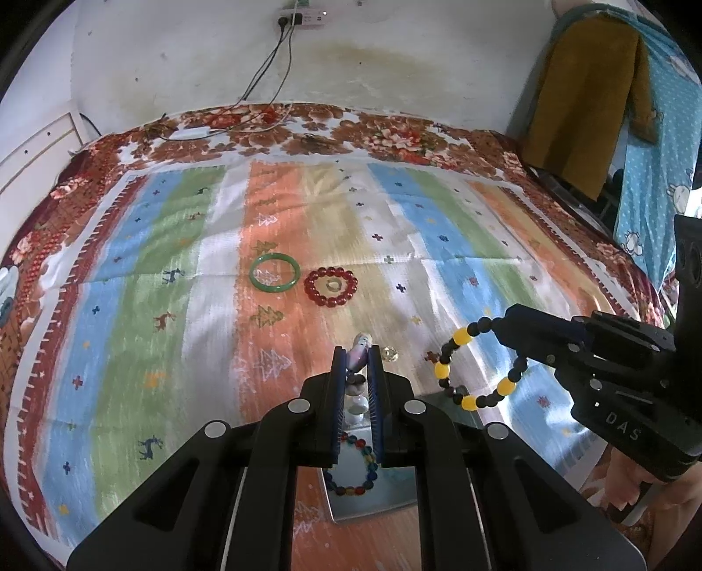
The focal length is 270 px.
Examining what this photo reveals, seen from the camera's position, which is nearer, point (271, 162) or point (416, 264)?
point (416, 264)

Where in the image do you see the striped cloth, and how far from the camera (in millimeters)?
[438, 245], 480 millimeters

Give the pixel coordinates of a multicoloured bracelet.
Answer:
(355, 465)

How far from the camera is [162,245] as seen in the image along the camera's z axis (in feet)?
1.187

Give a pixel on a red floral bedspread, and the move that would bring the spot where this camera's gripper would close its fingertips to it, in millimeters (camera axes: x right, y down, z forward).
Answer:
[306,131], offset (-160, -555, 636)

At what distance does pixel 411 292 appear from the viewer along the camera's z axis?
1.275 ft

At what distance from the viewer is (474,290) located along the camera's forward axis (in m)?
0.420

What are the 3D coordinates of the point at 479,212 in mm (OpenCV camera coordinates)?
(328, -205, 641)

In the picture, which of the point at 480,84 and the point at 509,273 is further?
the point at 480,84

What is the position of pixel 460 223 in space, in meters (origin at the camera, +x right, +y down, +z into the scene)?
(0.237, -0.150, 0.566)

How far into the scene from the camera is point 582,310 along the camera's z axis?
1.470 feet

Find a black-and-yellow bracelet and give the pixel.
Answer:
[474, 364]

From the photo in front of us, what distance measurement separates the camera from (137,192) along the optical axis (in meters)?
0.457

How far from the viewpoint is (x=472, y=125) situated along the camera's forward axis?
3.405 ft

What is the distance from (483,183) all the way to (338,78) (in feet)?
2.197

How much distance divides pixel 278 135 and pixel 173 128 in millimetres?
408

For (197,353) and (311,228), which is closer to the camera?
(197,353)

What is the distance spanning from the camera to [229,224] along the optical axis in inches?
16.71

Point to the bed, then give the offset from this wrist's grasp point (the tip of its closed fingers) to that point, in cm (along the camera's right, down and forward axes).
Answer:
(131, 272), offset (-34.8, -6.1, 18.0)

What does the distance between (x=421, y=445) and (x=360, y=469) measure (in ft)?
0.645

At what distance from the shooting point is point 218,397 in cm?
23.3

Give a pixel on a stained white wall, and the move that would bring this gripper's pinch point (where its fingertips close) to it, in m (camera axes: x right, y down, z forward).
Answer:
(395, 66), offset (0.155, -0.915, 0.651)

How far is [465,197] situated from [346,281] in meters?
0.508
